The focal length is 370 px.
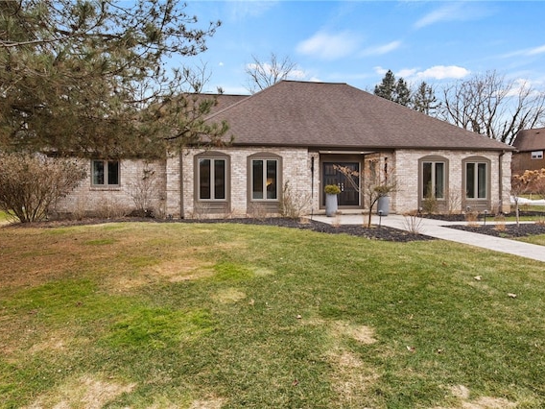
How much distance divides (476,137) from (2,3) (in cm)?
1847

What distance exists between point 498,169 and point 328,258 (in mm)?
14438

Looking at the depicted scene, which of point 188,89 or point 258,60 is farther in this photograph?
point 258,60

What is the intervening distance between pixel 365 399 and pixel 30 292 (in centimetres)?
448

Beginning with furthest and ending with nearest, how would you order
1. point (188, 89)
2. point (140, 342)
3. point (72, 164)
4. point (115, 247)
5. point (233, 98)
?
point (233, 98) > point (72, 164) > point (115, 247) > point (188, 89) > point (140, 342)

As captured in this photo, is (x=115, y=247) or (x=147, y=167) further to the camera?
(x=147, y=167)

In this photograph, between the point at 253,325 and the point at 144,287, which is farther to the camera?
the point at 144,287

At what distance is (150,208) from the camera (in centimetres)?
1469

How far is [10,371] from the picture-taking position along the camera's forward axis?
3038 mm

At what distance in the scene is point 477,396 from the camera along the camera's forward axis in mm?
2739

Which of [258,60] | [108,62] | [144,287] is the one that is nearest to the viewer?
[108,62]

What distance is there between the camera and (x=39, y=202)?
12.3 m

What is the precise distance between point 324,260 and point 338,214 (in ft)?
30.7

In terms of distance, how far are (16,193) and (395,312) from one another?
12446 millimetres

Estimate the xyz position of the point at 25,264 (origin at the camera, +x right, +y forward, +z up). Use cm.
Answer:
(-430, 639, -104)

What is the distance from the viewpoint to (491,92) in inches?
1624

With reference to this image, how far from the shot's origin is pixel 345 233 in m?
9.39

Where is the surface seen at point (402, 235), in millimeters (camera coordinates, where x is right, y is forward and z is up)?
(3170, 9194, -762)

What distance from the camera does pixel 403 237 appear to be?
8919 millimetres

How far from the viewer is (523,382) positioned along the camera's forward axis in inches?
114

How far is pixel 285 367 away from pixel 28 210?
12356 millimetres

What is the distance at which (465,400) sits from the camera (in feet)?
8.79

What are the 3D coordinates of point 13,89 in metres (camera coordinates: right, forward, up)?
(-3.08, 4.38, 1.37)
